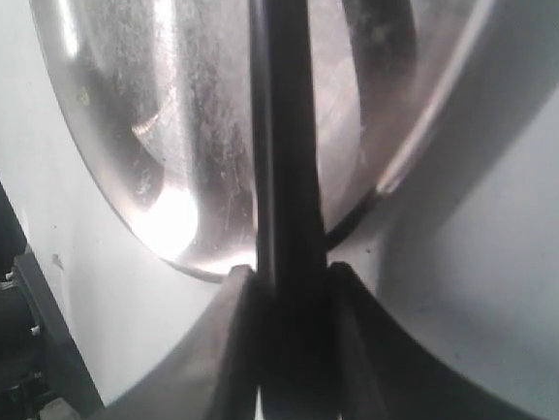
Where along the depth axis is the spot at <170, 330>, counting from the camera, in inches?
9.2 in
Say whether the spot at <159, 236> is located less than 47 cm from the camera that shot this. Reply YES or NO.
YES
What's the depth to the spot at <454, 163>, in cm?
10.0 cm
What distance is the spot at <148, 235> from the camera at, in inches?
7.7 in
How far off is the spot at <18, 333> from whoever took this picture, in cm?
44.2 cm
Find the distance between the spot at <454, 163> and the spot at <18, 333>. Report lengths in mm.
454 mm
